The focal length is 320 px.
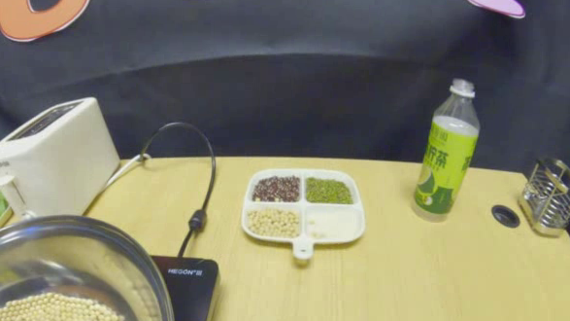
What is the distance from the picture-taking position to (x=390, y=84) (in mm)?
613

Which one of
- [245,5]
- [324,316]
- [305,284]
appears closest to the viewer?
[324,316]

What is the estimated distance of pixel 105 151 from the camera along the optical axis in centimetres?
48.9

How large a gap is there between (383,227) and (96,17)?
67.9 centimetres

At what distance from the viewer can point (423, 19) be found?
1.754 feet

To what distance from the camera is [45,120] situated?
413mm

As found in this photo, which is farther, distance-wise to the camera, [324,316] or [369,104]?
[369,104]

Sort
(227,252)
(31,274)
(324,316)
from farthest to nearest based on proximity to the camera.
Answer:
(227,252), (324,316), (31,274)

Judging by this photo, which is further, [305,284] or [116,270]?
[305,284]

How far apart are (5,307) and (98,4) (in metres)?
0.632

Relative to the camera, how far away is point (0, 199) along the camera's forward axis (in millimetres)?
377

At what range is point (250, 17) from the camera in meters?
0.545

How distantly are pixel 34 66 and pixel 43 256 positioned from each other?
1.965ft

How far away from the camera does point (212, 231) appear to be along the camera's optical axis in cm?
39.1

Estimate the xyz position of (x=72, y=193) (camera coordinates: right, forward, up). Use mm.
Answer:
(-306, 375, -41)

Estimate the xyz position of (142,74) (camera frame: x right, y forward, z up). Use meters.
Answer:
(-0.279, 0.580, 0.216)

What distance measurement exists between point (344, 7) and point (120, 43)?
0.445 m

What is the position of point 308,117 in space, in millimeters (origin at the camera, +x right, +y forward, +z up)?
(51, 650, 103)

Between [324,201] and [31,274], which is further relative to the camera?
[324,201]

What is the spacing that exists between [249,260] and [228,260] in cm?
2.5

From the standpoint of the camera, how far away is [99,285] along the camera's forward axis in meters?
0.199

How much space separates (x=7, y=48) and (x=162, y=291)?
774 mm

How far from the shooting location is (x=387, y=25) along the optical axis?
0.550m
